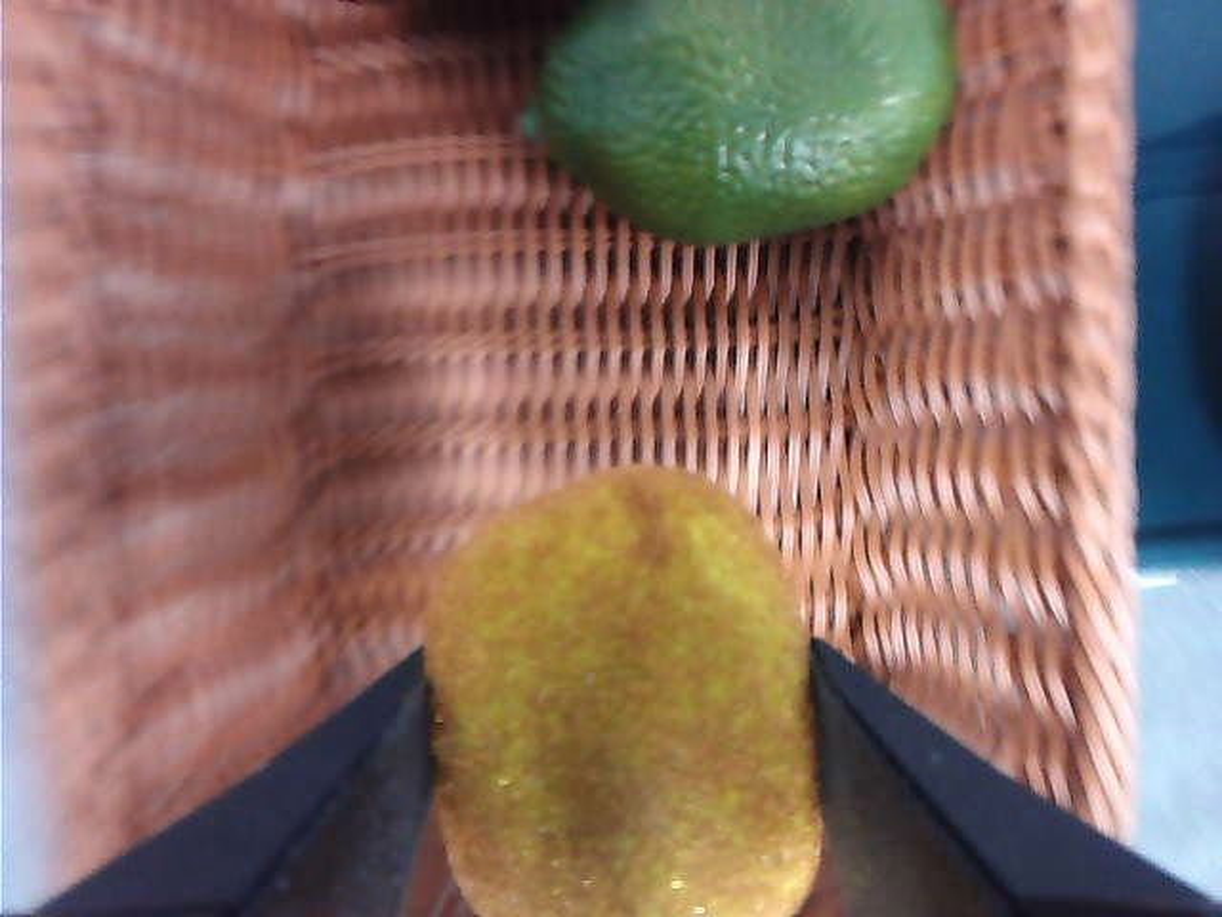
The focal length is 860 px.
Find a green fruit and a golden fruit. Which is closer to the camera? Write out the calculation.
Green fruit: at (745, 106), depth ~ 15.6 cm
Golden fruit: at (625, 698), depth ~ 11.1 cm
Depths: 11.1 < 15.6
Closer to the camera: golden fruit
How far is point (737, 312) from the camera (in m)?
0.209
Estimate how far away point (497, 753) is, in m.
0.111
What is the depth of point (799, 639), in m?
0.118
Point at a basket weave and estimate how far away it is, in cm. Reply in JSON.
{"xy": [230, 383], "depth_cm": 18.2}
